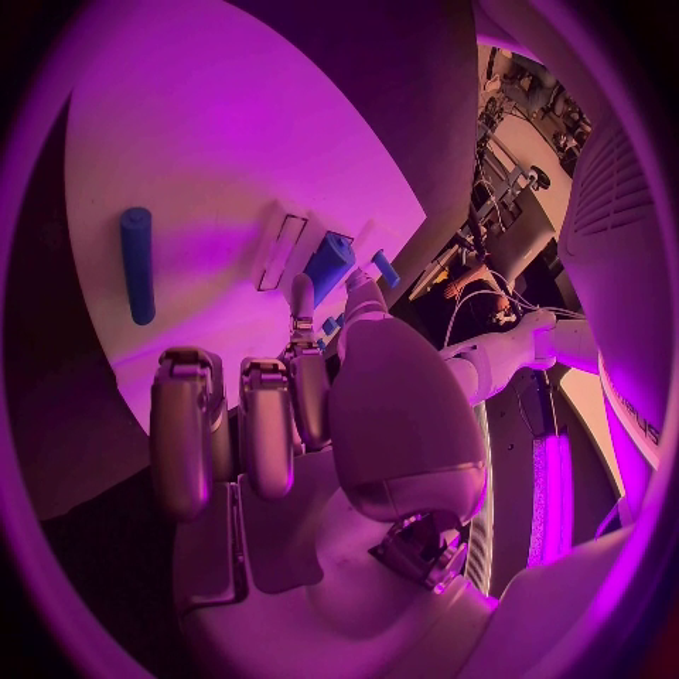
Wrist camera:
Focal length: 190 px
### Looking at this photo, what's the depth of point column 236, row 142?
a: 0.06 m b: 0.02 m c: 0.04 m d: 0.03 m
a

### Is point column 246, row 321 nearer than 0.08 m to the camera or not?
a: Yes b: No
b

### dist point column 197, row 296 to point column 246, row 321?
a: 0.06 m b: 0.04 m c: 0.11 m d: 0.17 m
a

